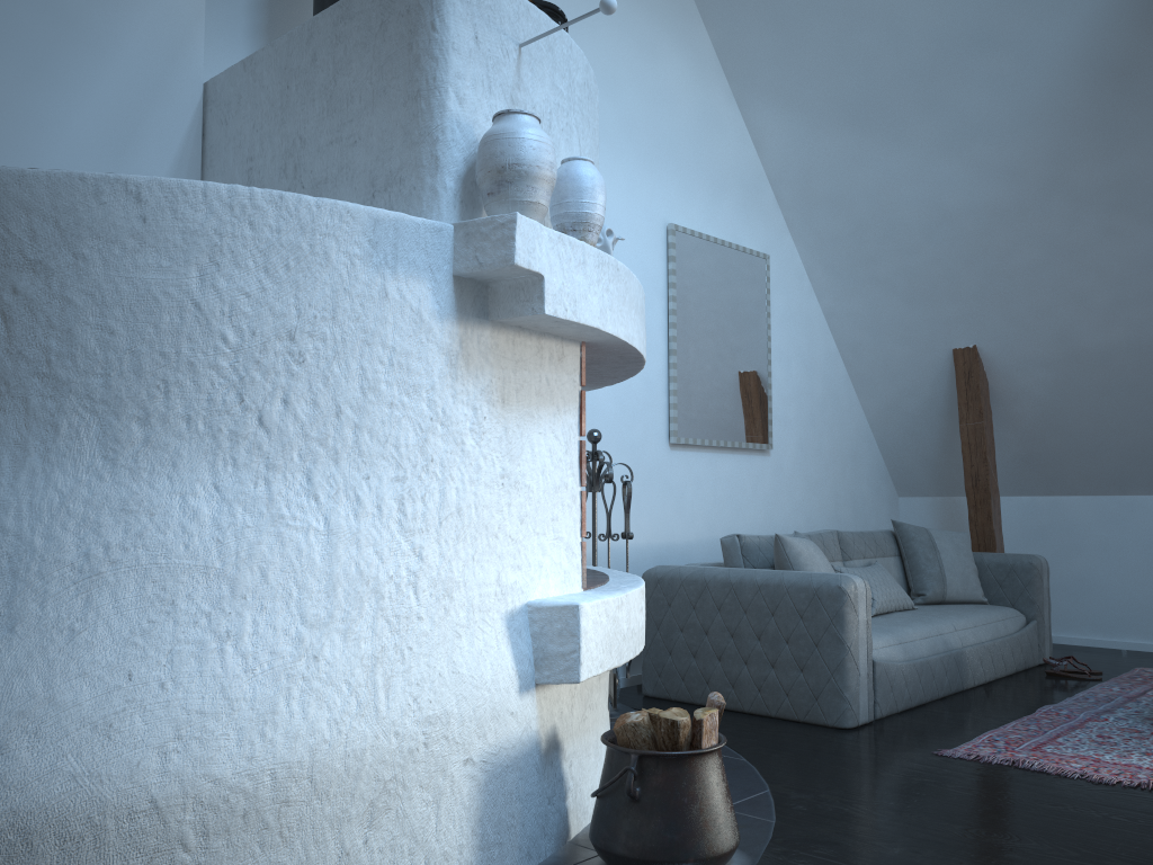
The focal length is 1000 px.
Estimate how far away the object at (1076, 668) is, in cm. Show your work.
Endpoints: (1043, 663), (1101, 672)
Actual size ≈ 30.5 cm
Apparent size = √((1101 − 1043)² + (672 − 663)²) = 59 px
Distance = focal length × actual size / apparent size = 1000 × 30.5 / 59 = 516.9 cm
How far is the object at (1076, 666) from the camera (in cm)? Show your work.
Endpoints: (1045, 665), (1101, 670)
Actual size ≈ 30.0 cm
Apparent size = √((1101 − 1045)² + (670 − 665)²) = 56 px
Distance = focal length × actual size / apparent size = 1000 × 30.0 / 56 = 535.7 cm
